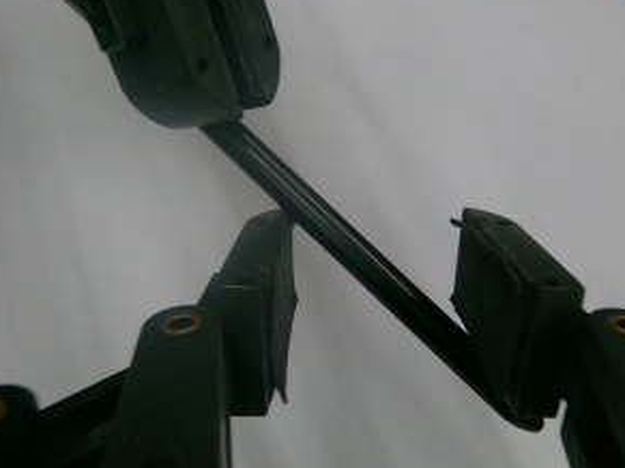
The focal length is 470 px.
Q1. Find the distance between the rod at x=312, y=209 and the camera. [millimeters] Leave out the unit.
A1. 88

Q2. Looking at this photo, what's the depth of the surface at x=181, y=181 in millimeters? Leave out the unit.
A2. 204

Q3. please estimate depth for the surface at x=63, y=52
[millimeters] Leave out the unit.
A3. 229

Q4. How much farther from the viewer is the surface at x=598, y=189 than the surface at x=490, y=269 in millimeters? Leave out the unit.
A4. 160

